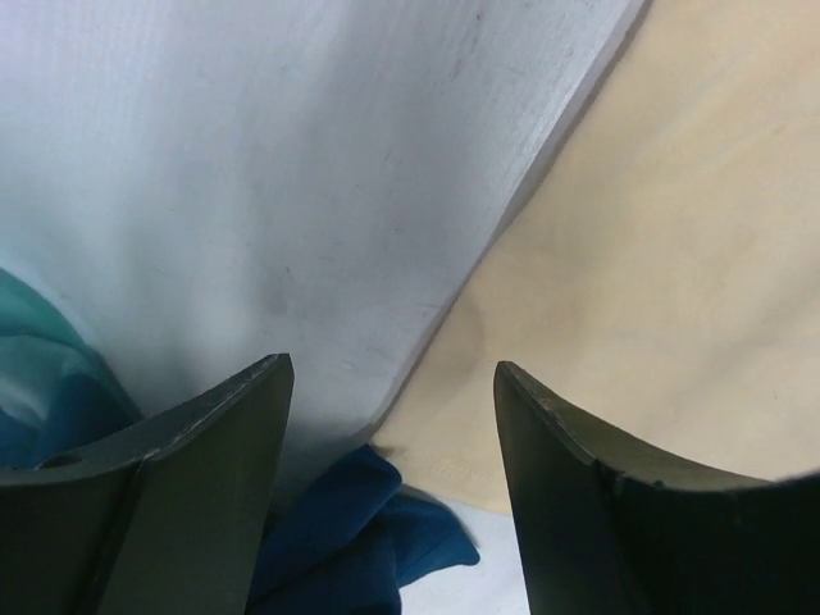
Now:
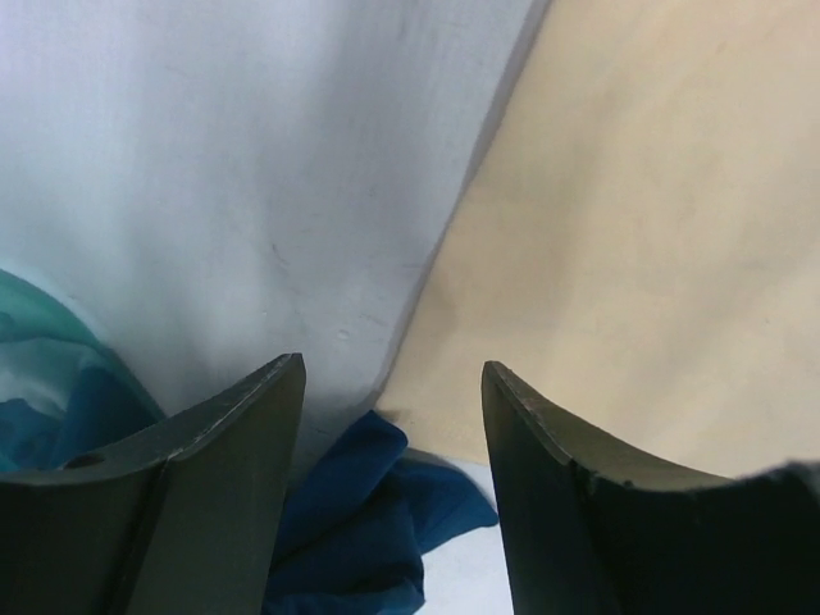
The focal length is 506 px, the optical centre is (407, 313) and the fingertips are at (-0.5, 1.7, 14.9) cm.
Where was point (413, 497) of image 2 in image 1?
[396, 532]
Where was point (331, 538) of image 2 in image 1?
[314, 577]
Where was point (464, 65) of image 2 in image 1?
[514, 112]
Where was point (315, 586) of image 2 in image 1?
out of view
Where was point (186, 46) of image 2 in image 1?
[222, 54]
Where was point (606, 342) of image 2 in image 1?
[615, 400]
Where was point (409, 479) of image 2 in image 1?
[395, 515]
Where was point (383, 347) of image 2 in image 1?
[388, 382]
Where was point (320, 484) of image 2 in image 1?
[308, 519]
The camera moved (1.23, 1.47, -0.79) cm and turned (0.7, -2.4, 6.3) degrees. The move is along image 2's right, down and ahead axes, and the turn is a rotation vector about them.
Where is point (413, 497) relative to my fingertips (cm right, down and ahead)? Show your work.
Same point in image 1: (396, 532)
Lens distortion: small
With the camera's turn undone = (396, 532) rotated by (-0.7, 2.4, -6.3) degrees = (442, 538)
Shift in y = 538 - 497 = 41 px
Pixels from centre = 538 - 313 = 225 px
Depth = (focal length * move down - pixels from centre * move ahead) / shift = (506 * 1.47 - 225 * (-0.79)) / 41 = (743.82 - (-177.75)) / 41 = 921.57 / 41 = 22.5 cm
Right of the camera = (x - centre x) * depth / focal length = (413 - 407) * 22.5 / 506 = 0.3 cm
Down from the camera = (y - centre y) * depth / focal length = (497 - 313) * 22.5 / 506 = 8.2 cm
From the fingertips = (right, down, depth) - fingertips = (0.3, 8.2, 22.5) - (-0.5, 1.7, 14.9) = (0.8, 6.5, 7.6) cm
Between the fingers? no
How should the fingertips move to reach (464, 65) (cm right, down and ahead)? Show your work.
Same point in image 1: (514, 112)
Lens distortion: small
With the camera's turn undone = (514, 112) rotated by (-0.7, 2.4, -6.3) degrees = (513, 106)
Shift in x = 513 - 464 = 49 px
Pixels from centre = 513 - 407 = 106 px
Depth = (focal length * move right - pixels from centre * move ahead) / shift = (506 * 1.23 - 106 * (-0.79)) / 49 = (622.38 - (-83.74)) / 49 = 706.12 / 49 = 14.4 cm
Right of the camera = (x - centre x) * depth / focal length = (464 - 407) * 14.4 / 506 = 1.6 cm
Down from the camera = (y - centre y) * depth / focal length = (65 - 313) * 14.4 / 506 = -7.1 cm
From the fingertips = (right, down, depth) - fingertips = (1.6, -7.1, 14.4) - (-0.5, 1.7, 14.9) = (2.1, -8.8, -0.5) cm
Between the fingers? no
